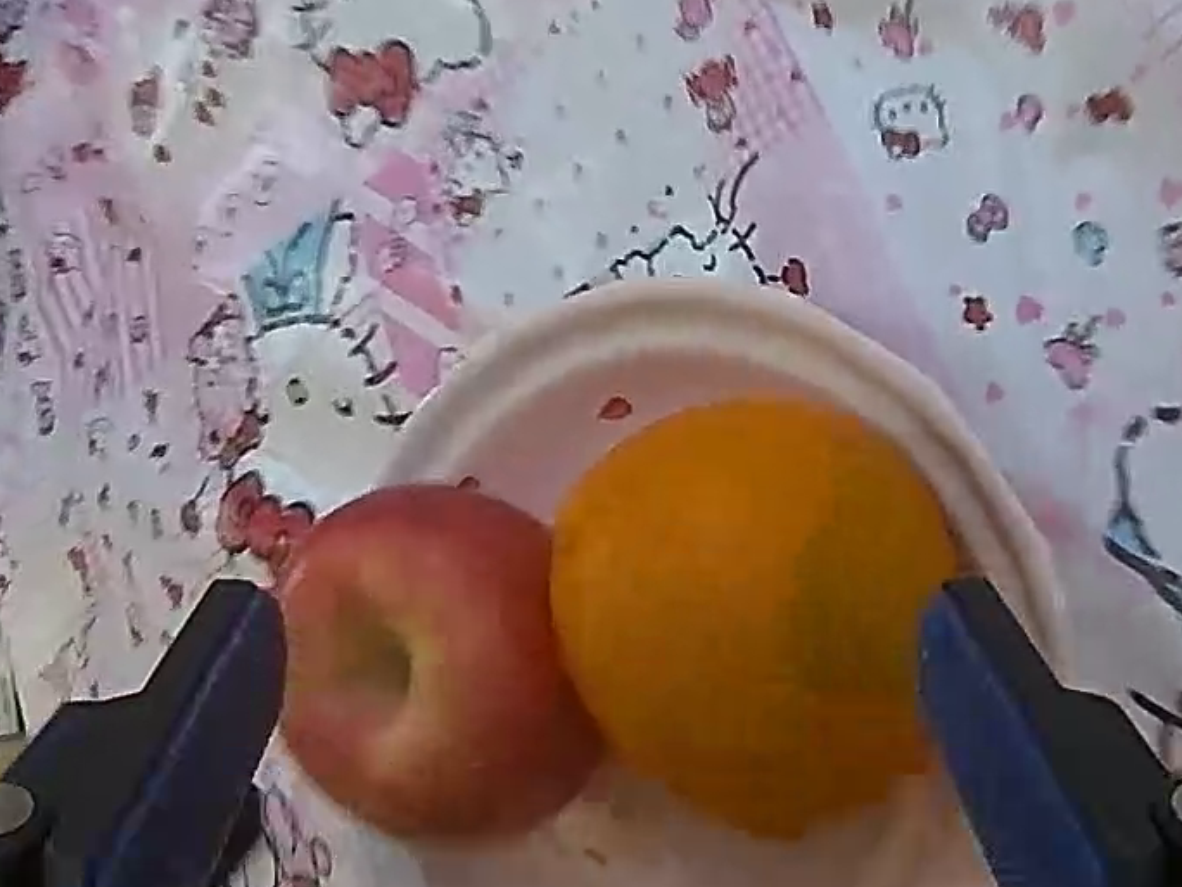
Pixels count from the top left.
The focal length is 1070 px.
If the orange @ (750, 614) were nudged slightly rightward in the image, would it get farther sideways from the apple?
(1) no (2) yes
2
Scanning the photo from left to right, which object comes up first: the apple or the orange @ (750, 614)?
(1) the orange (2) the apple
2
